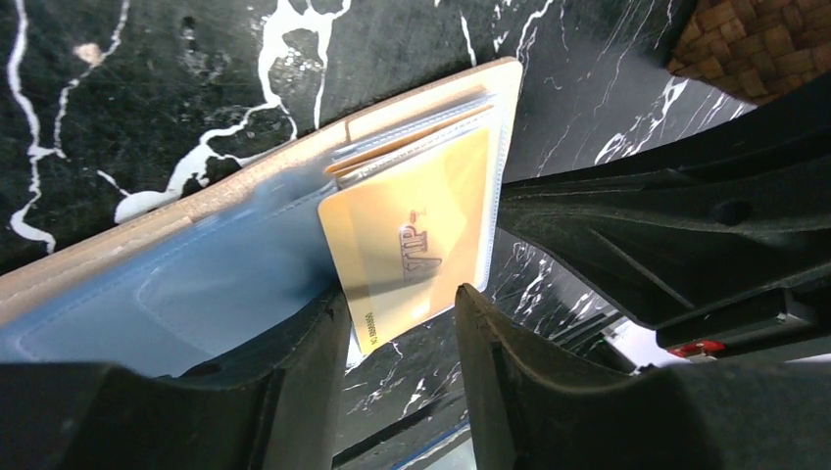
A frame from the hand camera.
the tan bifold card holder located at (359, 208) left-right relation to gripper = left
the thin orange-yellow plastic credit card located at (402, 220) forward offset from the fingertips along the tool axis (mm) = 6
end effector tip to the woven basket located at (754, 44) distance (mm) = 176
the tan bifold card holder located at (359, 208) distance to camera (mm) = 117
